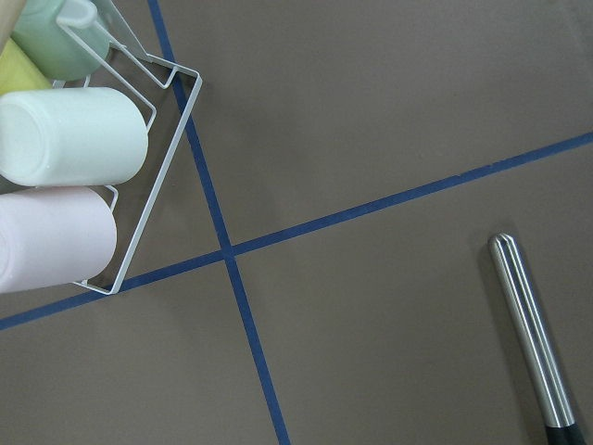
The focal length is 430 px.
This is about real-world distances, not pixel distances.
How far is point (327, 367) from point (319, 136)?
0.719 ft

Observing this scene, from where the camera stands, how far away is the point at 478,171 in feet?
1.366

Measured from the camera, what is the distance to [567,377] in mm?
395

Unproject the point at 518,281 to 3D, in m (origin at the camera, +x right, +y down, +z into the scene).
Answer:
(0.202, 0.051, 0.392)

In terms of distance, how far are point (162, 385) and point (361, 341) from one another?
0.188 metres

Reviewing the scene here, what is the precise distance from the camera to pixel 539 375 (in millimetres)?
380

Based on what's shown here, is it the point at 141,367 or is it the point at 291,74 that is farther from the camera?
the point at 291,74

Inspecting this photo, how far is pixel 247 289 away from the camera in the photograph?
1.332ft

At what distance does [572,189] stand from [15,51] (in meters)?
0.481

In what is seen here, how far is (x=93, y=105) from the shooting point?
29.0 centimetres

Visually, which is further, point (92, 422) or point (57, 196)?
point (92, 422)

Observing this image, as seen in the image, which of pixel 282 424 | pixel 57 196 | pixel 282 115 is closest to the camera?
pixel 57 196

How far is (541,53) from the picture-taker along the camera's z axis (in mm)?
428

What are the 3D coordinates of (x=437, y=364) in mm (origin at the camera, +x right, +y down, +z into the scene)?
(130, 129, 398)

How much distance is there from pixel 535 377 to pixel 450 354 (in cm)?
7.4

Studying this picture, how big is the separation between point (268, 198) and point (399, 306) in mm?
160

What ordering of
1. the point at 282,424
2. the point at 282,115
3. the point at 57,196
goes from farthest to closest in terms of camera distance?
the point at 282,115 → the point at 282,424 → the point at 57,196

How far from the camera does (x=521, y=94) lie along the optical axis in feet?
1.391

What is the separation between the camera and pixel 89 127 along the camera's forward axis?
0.281m

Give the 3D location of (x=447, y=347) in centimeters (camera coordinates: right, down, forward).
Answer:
(14.0, 11.3, 39.9)

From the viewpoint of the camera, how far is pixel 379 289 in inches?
15.96

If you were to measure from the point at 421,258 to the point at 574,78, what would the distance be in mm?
238

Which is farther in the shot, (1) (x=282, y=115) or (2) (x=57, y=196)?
(1) (x=282, y=115)
